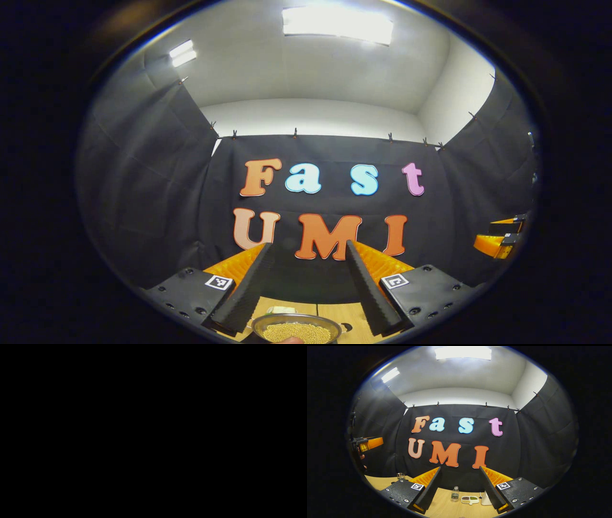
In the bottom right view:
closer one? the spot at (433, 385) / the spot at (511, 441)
The spot at (511, 441)
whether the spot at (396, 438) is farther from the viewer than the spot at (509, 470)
Yes
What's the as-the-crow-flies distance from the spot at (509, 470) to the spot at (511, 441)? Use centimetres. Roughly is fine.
39 cm
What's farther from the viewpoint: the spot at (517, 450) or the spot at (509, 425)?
The spot at (509, 425)
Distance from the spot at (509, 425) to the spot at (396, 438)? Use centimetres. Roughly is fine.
152 cm
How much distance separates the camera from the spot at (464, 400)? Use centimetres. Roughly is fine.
197 cm
